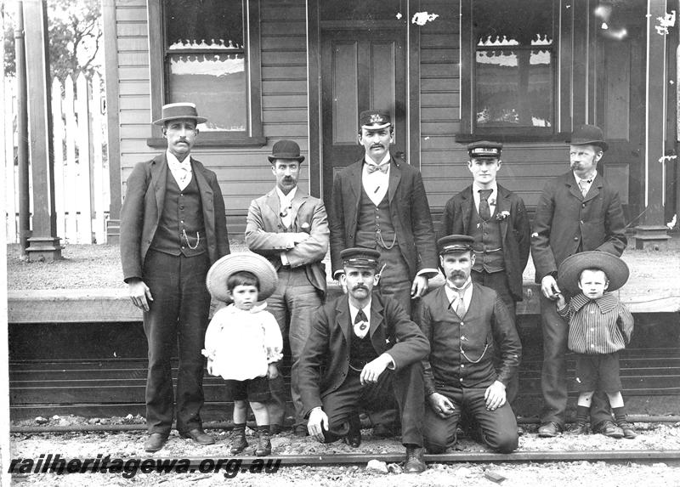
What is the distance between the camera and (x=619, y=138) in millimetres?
8367

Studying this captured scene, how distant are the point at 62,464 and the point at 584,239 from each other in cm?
388

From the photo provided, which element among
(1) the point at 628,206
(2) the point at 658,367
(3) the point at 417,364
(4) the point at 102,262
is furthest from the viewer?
(1) the point at 628,206

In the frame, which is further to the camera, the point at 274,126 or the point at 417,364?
the point at 274,126

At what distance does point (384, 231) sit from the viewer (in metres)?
4.71

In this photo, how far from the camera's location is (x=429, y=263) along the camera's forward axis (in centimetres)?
472

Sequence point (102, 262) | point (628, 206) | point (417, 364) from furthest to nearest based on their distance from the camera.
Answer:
point (628, 206)
point (102, 262)
point (417, 364)

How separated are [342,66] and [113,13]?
2931 mm

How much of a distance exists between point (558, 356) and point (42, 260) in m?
5.26

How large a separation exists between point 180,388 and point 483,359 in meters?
2.11

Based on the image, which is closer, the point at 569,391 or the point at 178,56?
the point at 569,391

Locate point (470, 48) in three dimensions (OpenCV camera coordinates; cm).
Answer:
(163, -243, 825)

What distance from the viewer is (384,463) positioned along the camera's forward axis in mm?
4242

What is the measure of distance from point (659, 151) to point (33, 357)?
597 centimetres

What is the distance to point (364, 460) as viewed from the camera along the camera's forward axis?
170 inches

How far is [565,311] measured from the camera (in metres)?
4.77

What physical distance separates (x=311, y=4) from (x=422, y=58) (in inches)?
59.9

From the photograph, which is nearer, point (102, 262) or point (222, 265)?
point (222, 265)

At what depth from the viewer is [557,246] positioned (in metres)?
4.80

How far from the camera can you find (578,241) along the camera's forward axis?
4.75m

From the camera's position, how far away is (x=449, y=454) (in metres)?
4.36

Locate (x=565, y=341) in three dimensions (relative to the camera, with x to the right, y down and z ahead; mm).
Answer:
(1637, 709, 4801)

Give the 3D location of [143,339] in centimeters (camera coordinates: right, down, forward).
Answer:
(-161, 78, 541)
